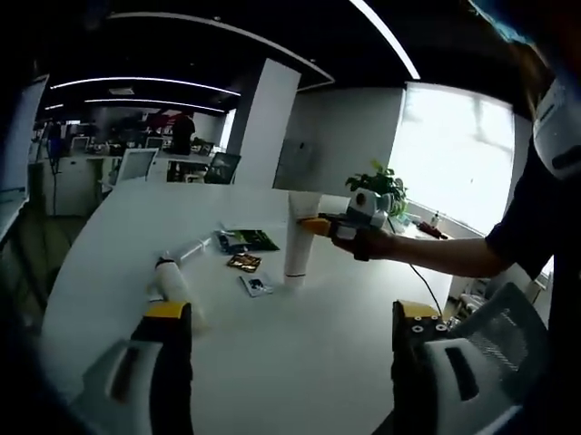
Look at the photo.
What is the direct line distance between the spot at pixel (368,352) and the spot at pixel (263,120)?
A. 5.4 ft
B. 19.2 ft
C. 2.8 ft
D. 10.2 ft
-> D.
I want to know how far the spot at pixel (263,120) is from the camera.
A. 4.0 ft
B. 6.0 ft
C. 13.3 ft
D. 8.9 ft
-> D.
Camera-to-spot at pixel (368,352) range?
A. 0.7 ft
B. 0.4 ft
C. 1.4 ft
-> A.
From the viewpoint of this shot, is the spot at pixel (323,109) under 20 ft away?
A. Yes
B. No
-> A.
please estimate depth for the spot at pixel (184,198)
A. 2.3 ft
B. 1.2 ft
-> A.
What distance separates the spot at pixel (172,139) from the camera?
A. 11.0 ft
B. 5.3 ft
-> A.
